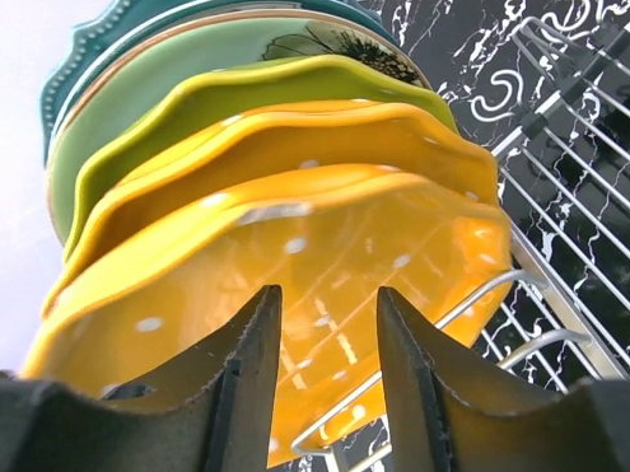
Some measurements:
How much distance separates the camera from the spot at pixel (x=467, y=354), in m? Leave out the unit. 0.091
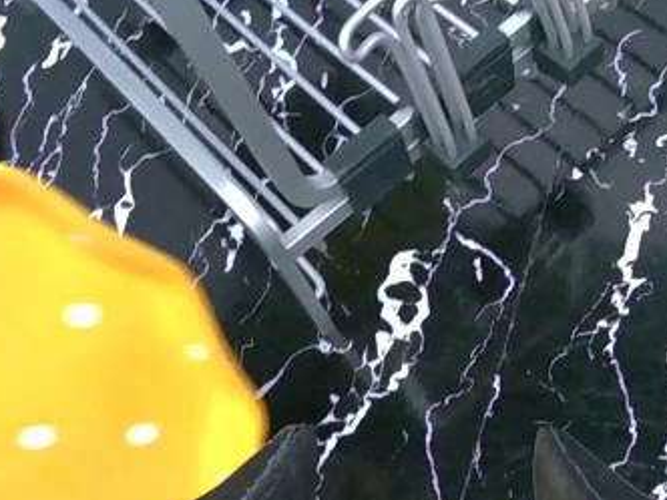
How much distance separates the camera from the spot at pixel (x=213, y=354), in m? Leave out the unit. 0.240
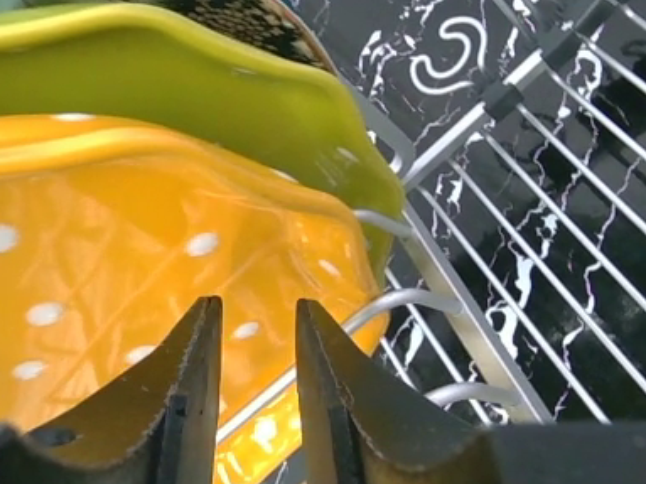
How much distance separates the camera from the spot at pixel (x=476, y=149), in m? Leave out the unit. 0.436
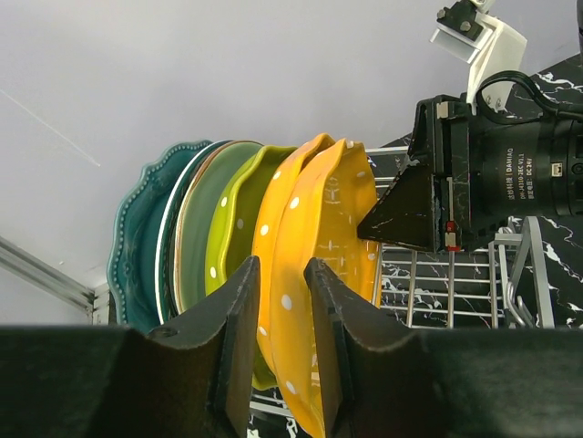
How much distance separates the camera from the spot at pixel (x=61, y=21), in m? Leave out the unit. 0.417
